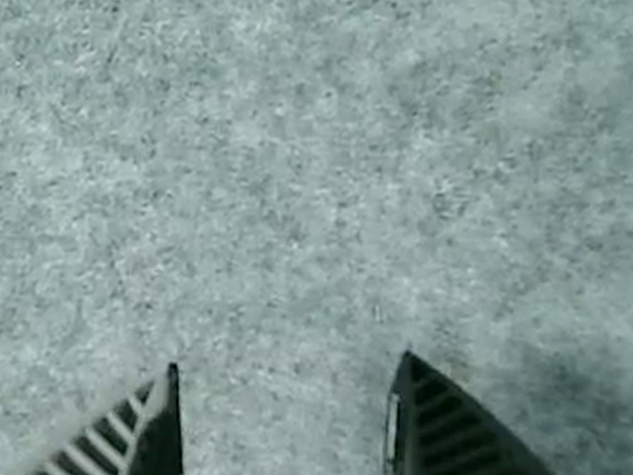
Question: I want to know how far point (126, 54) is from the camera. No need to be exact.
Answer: It's 20 cm away.

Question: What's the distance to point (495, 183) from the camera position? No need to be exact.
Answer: Depth: 17 cm.

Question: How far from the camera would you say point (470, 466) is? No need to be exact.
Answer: It's 10 cm away.

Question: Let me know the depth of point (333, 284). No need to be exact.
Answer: 17 cm from the camera.

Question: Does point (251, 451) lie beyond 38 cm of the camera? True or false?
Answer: False.

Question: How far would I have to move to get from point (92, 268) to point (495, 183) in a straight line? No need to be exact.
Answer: Close to 9 cm.

